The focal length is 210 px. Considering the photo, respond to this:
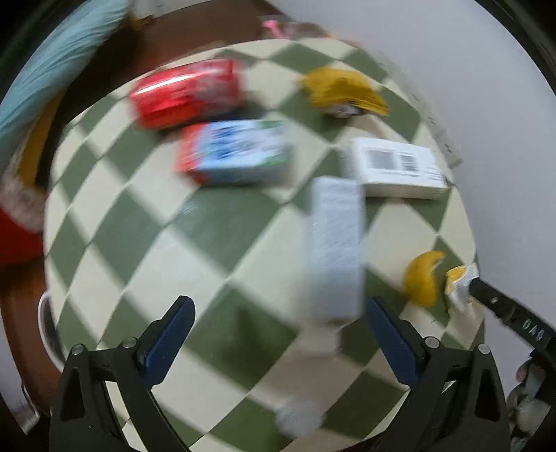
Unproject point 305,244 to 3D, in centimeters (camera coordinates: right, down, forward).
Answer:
(2.1, 0.8, 16.9)

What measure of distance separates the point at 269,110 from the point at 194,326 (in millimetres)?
215

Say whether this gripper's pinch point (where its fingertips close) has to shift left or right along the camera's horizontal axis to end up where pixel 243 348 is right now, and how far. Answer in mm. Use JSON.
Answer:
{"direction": "left", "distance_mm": 29}

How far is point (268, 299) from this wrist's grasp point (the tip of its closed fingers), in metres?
0.034

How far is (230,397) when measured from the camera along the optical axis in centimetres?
14.1

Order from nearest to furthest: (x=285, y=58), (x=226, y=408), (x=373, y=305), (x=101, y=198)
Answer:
(x=373, y=305) → (x=226, y=408) → (x=101, y=198) → (x=285, y=58)

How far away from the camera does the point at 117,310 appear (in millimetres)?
147

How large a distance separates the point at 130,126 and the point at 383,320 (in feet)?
0.973

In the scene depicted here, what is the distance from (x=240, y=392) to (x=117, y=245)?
0.572 ft

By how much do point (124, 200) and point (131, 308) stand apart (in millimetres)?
103

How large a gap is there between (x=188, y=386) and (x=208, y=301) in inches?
3.38

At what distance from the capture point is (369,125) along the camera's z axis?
194mm

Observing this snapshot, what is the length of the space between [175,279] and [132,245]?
0.055 metres

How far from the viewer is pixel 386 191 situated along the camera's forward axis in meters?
0.172

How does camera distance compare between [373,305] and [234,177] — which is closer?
[373,305]

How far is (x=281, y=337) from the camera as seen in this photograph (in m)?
0.155

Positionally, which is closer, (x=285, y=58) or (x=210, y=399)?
(x=210, y=399)

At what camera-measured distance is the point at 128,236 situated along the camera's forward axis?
6.34 inches

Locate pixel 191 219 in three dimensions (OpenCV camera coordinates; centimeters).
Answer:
(-7.4, -1.3, 16.8)

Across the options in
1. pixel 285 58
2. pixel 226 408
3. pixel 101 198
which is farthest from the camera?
pixel 285 58

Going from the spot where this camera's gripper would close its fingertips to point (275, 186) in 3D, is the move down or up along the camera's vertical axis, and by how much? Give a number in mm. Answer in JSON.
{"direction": "up", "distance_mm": 76}

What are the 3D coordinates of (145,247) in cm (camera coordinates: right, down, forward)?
(-11.8, 1.1, 16.1)

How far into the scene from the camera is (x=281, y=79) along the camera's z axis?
0.201m

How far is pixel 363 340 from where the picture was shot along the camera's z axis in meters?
0.156

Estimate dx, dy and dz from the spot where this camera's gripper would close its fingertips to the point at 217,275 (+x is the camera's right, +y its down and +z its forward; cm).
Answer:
(-4.8, -0.2, 3.1)

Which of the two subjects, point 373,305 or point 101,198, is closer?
point 373,305

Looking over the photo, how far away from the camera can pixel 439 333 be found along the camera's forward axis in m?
0.159
